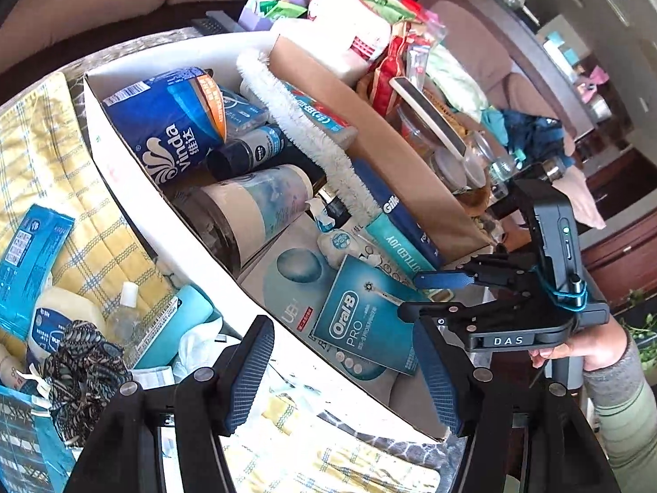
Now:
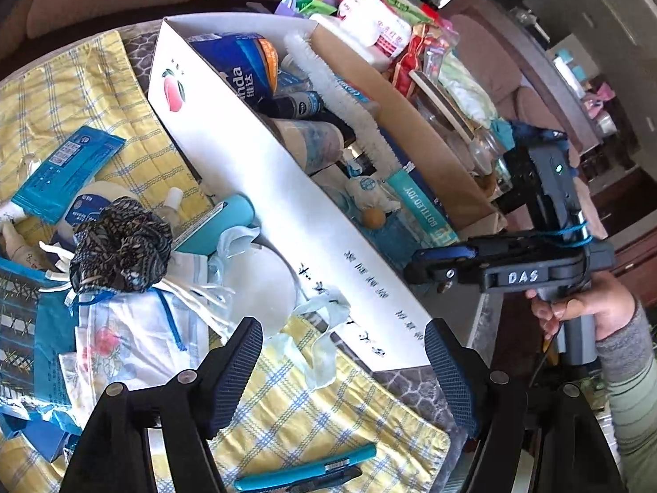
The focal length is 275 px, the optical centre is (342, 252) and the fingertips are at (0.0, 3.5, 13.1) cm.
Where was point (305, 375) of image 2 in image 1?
[288, 448]
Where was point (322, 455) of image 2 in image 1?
out of view
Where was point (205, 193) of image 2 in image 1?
[163, 273]
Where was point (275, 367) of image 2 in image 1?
[258, 446]
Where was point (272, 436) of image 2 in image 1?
out of view
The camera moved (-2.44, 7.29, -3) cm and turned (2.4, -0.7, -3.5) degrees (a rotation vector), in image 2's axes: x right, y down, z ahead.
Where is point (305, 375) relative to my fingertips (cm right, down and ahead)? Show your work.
In image 1: (288, 448)
Lens distortion: too large to triangulate
Estimated depth ≈ 20.9 cm
Right of the camera ≈ -3.0 cm
Down from the camera ≈ 10.1 cm
From the fingertips = (right, down, depth) - fingertips = (-3.0, 10.1, 20.9) - (0.0, 3.5, 13.1) = (-3.0, 6.6, 7.8) cm
If I closed now, would that point be between the fingertips? no
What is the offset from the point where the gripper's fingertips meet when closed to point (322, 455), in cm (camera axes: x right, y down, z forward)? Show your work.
In image 1: out of view, so can't triangulate
Estimated depth ≈ 19.1 cm
Right of the camera ≈ -1.7 cm
Down from the camera ≈ 17.8 cm
From the fingertips = (right, down, depth) - fingertips = (-1.7, 17.8, 19.1) - (0.0, 3.5, 13.1) = (-1.7, 14.3, 6.0) cm
If I closed now, would that point be between the fingertips? no
